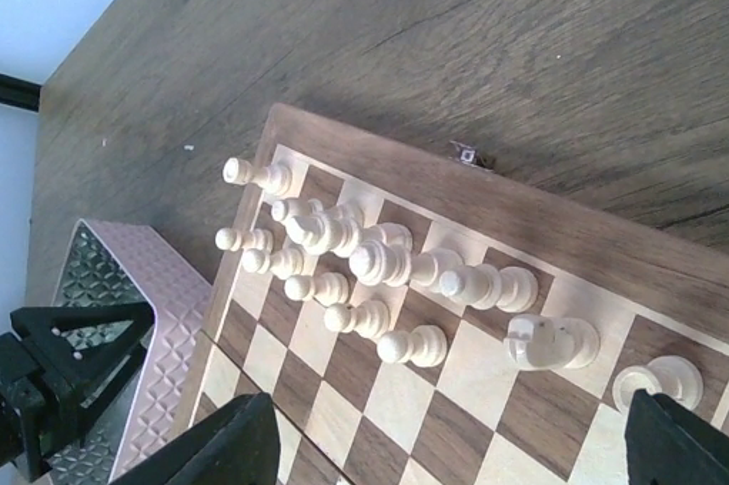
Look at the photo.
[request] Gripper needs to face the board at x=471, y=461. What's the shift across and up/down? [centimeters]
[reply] Right: 1 centimetre, down: 9 centimetres.
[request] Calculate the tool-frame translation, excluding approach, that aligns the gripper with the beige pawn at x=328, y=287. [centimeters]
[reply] It's 5 centimetres left and 6 centimetres down in the gripper's frame.
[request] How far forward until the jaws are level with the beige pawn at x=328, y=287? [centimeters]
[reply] 14 centimetres.
